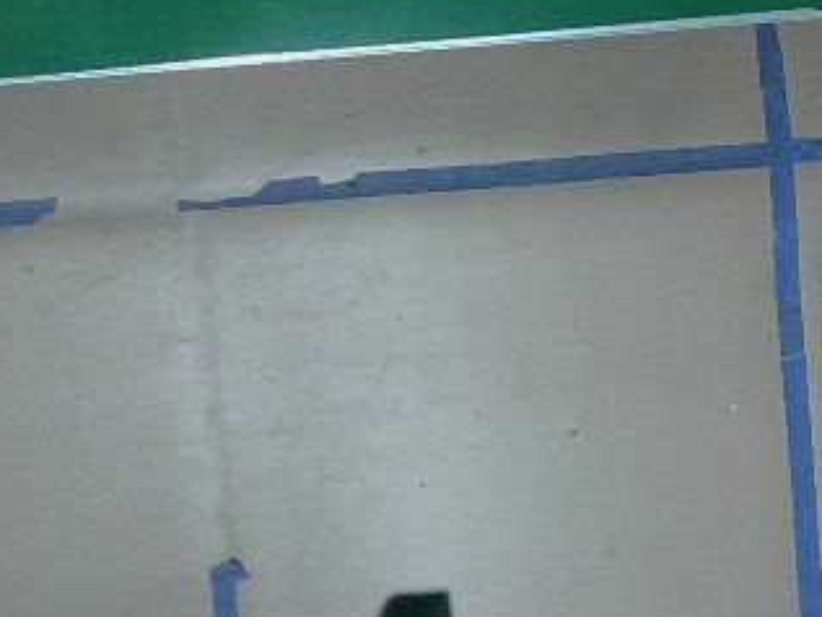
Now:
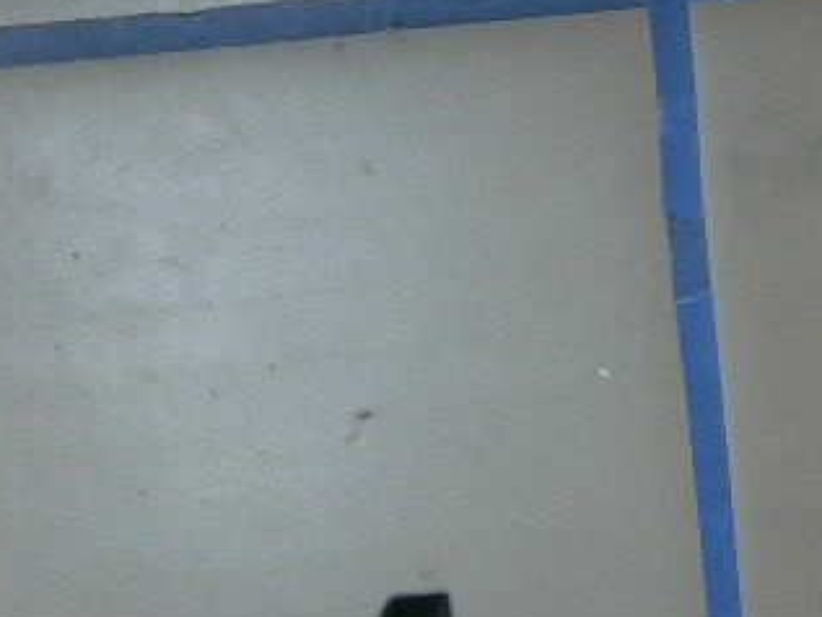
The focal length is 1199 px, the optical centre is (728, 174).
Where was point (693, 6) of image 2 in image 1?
[797, 166]
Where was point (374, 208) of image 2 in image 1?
[592, 291]
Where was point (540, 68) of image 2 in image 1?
[701, 203]
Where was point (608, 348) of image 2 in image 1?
[735, 390]
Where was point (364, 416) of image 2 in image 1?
[574, 433]
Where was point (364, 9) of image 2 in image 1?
[596, 165]
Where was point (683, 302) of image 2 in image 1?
[785, 359]
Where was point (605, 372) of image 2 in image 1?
[733, 406]
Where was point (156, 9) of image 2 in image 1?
[472, 163]
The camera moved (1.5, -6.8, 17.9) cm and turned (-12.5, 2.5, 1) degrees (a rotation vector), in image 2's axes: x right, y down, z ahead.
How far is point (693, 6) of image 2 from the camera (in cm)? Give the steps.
Same point in image 1: (797, 166)
Lens distortion: small
With the camera's turn undone = (797, 166) rotated by (12.5, -2.5, -1) degrees = (743, -101)
Shift in y = -101 - 6 = -107 px
Pixels from centre = -101 - 174 = -275 px
Depth = (focal length * move down - pixels from centre * move ahead) / shift = (1199 * (-6.8) - (-275) * 17.9) / (-107) = (-8153.2 - (-4922.5)) / (-107) = -3230.7 / (-107) = 30.2 cm
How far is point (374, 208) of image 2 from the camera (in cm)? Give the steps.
Same point in image 1: (592, 291)
Lens distortion: small
With the camera's turn undone = (592, 291) rotated by (12.5, -2.5, -1) degrees = (538, 31)
Shift in y = 31 - 208 = -177 px
Pixels from centre = 31 - 174 = -143 px
Depth = (focal length * move down - pixels from centre * move ahead) / shift = (1199 * (-6.8) - (-143) * 17.9) / (-177) = (-8153.2 - (-2559.7)) / (-177) = -5593.5 / (-177) = 31.6 cm
